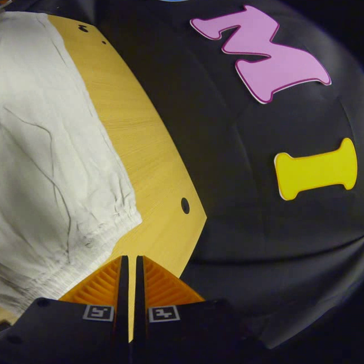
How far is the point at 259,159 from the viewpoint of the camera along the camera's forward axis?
1.645ft

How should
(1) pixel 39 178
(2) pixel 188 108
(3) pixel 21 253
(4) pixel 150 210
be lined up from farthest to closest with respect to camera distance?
(2) pixel 188 108 > (4) pixel 150 210 > (1) pixel 39 178 > (3) pixel 21 253

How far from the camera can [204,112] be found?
51.8 centimetres

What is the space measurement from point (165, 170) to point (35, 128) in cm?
37.4

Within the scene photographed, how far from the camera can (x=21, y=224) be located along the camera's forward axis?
13.1cm

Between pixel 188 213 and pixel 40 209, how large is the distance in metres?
0.47

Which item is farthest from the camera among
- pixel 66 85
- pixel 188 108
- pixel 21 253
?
pixel 188 108

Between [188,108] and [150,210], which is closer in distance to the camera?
[150,210]

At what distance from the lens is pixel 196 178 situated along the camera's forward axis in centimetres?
66.6

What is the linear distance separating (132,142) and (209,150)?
0.27 meters

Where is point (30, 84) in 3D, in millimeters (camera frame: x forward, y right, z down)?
(173, -235, -193)

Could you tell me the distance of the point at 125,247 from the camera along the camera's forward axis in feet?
0.93

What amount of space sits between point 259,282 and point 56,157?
73.3 centimetres

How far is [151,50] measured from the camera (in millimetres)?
466

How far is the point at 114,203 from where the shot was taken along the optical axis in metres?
0.27

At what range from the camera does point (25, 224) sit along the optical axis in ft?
0.44

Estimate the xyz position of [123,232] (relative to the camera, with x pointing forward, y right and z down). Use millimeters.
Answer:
(265, -90, 92)

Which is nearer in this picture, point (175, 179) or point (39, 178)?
point (39, 178)

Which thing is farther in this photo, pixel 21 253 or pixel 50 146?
pixel 50 146

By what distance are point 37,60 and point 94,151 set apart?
268 millimetres

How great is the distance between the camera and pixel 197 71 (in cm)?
44.9

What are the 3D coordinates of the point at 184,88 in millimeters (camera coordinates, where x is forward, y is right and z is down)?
(504, 27, -332)

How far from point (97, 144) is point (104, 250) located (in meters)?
0.21
